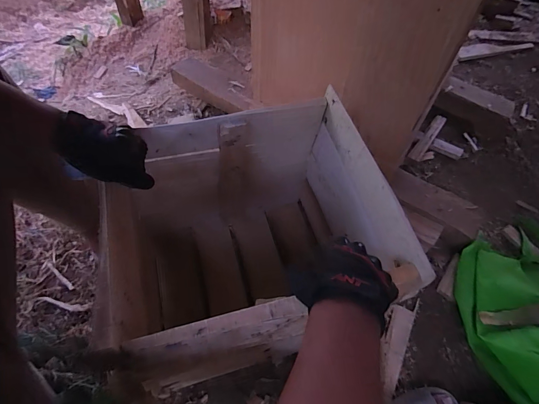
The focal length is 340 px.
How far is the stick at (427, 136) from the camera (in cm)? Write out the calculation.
Edge pixels: (441, 115), (413, 160)
Actual size ≈ 17.3 cm
Size in the image = √((441 - 413)² + (160 - 115)²) = 53 px
Depth = focal length × actual size / size in the image = 340 × 17.3 / 53 = 111.0 cm
